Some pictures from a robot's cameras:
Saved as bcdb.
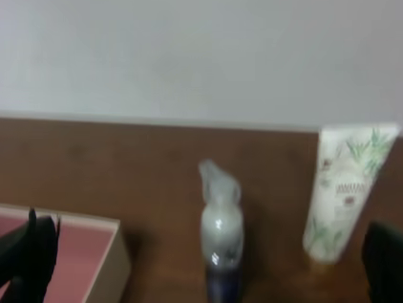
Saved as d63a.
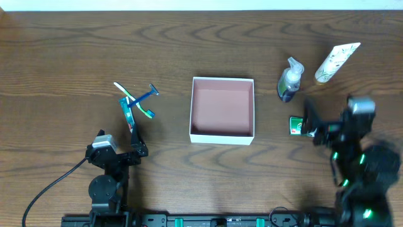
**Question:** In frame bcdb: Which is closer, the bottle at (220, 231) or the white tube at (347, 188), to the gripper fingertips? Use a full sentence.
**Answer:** Comparing distances from the fingertips to the bottle at (220, 231) and to the white tube at (347, 188), the shorter one belongs to the bottle.

